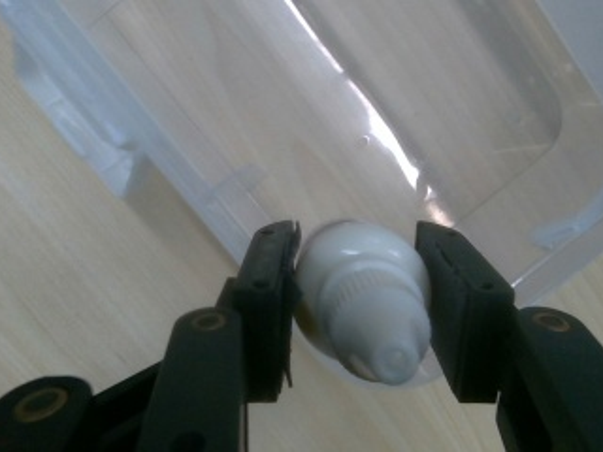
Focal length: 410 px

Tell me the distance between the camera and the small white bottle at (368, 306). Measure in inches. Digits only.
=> 2.9
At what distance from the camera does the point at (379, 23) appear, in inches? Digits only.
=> 9.0
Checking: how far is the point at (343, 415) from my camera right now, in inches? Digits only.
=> 10.0
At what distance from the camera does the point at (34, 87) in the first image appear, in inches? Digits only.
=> 7.0
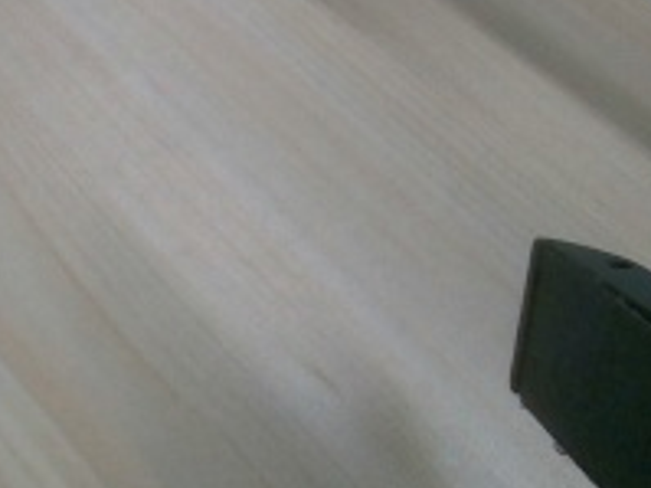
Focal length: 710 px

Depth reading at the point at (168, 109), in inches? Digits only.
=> 5.9
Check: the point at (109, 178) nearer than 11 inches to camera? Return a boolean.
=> True
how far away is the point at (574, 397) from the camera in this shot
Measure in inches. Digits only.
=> 3.7
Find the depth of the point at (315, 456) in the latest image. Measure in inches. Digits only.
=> 5.0
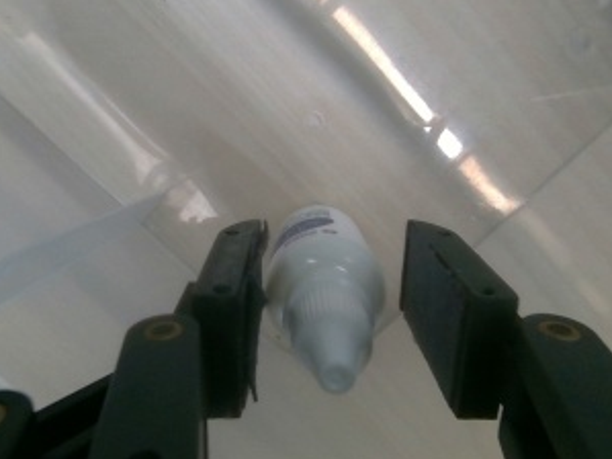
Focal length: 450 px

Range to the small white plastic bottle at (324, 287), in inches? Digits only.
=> 3.1
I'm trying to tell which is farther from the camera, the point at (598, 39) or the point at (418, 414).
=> point at (418, 414)
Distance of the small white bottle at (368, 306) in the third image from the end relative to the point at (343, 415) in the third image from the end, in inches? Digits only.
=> 8.2
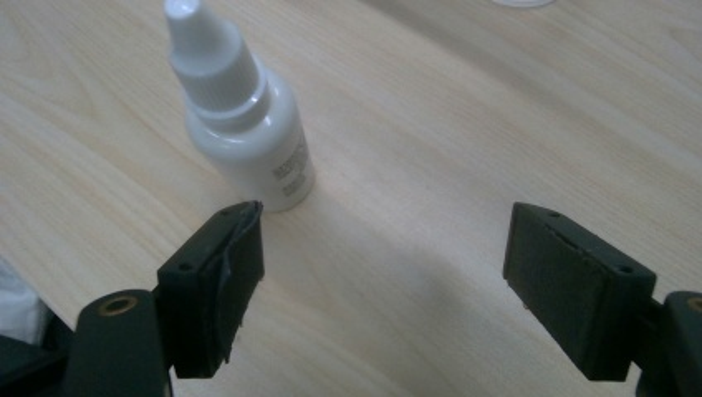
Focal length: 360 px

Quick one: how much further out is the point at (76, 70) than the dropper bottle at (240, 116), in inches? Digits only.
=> 3.0
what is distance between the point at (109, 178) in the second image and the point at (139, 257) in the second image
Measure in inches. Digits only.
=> 0.7
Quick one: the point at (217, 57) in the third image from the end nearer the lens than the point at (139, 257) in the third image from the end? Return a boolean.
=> False
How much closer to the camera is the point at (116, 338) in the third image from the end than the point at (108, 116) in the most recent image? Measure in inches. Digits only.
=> 0.8
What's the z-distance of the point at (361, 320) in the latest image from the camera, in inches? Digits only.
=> 4.9
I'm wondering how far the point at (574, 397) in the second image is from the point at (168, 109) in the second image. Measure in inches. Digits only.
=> 3.8
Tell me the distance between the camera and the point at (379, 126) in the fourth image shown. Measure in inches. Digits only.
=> 5.8
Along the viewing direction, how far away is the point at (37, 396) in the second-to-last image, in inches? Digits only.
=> 6.8
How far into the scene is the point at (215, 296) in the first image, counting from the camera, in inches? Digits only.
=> 9.6
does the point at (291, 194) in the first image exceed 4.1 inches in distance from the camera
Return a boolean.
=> True
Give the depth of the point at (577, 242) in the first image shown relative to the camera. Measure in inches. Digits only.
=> 5.8
